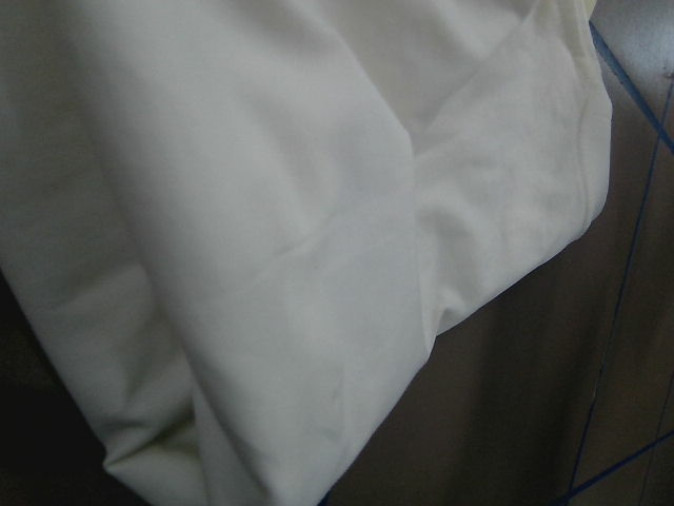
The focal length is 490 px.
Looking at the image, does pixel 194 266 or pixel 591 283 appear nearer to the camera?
pixel 194 266

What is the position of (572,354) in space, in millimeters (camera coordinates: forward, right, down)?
(424, 203, 85)

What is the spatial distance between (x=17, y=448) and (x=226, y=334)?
6.5cm

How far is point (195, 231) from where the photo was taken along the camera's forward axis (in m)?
0.124

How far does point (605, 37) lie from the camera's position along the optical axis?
1.165 feet

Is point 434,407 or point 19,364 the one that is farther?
point 434,407

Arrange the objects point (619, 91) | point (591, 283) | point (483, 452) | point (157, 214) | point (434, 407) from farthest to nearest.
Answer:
point (591, 283)
point (619, 91)
point (483, 452)
point (434, 407)
point (157, 214)

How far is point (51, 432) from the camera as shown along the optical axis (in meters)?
0.135

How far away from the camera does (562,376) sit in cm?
41.7

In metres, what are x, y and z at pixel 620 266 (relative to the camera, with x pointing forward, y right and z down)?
(0.474, 0.274, 0.010)

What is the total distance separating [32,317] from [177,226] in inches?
1.81

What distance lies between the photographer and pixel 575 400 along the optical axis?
0.450m

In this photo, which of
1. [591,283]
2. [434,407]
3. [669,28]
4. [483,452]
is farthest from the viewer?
[669,28]

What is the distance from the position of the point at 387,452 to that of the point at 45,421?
0.562ft

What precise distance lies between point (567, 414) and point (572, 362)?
2.07 inches

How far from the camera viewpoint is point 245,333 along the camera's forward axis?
13.2 cm

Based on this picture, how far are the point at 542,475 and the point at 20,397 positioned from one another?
1.389ft

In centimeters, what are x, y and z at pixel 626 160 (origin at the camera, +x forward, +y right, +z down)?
(43.6, 25.7, -8.5)

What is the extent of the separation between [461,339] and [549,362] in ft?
0.473

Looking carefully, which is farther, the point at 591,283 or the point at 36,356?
the point at 591,283

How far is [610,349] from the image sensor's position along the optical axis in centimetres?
48.0

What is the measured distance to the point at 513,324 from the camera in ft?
1.087

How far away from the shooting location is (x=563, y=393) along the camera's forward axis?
16.76 inches
